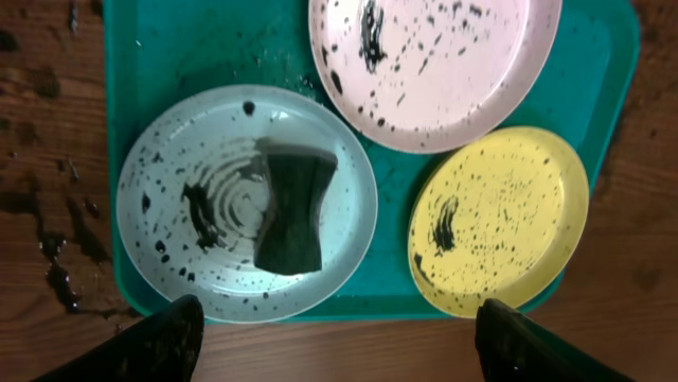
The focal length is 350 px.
Q: How much higher or lower than the tool line is the tray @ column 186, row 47, as seen by the wrist camera?
A: up: 5.8 centimeters
Q: How much higher or lower than the tool line is the white plate @ column 429, row 73, as seen by the wrist camera?
A: up: 3.7 centimeters
Q: Give the horizontal offset in the image from the fingertips to the tray.
A: left: 10.2 centimeters
